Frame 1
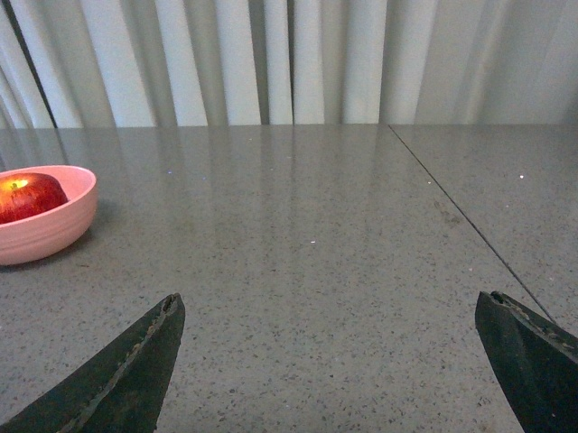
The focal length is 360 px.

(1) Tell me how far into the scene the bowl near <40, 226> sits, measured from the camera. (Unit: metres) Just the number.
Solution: 0.286
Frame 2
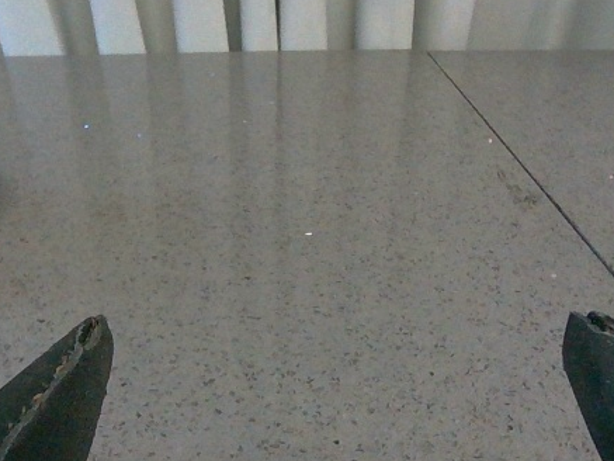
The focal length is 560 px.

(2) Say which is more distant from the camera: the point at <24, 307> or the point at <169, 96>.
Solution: point at <169, 96>
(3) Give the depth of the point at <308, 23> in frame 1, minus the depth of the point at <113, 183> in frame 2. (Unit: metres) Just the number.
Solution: 0.234
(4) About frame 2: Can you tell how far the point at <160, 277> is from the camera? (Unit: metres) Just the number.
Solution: 0.315
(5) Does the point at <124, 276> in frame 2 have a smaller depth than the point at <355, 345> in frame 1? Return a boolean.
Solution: False
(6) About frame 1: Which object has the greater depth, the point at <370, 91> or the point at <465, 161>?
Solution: point at <370, 91>
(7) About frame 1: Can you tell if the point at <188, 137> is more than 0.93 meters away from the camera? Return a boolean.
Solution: False
